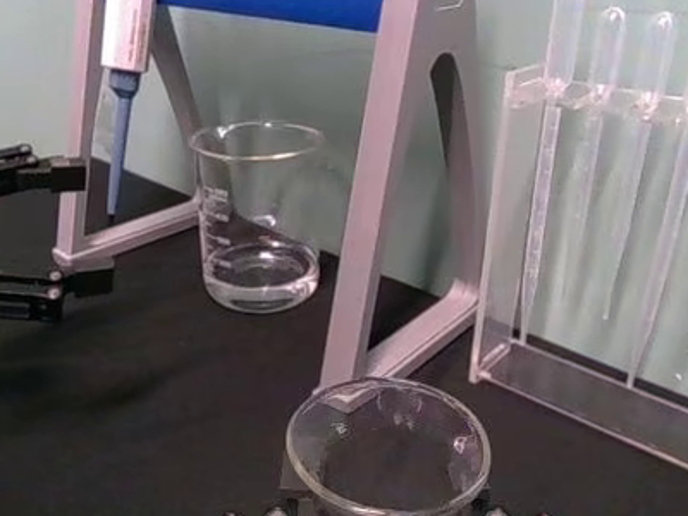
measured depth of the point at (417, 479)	0.16 metres
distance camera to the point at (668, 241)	0.38 metres
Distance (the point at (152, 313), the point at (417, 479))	0.35 metres
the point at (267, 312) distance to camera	0.48 metres
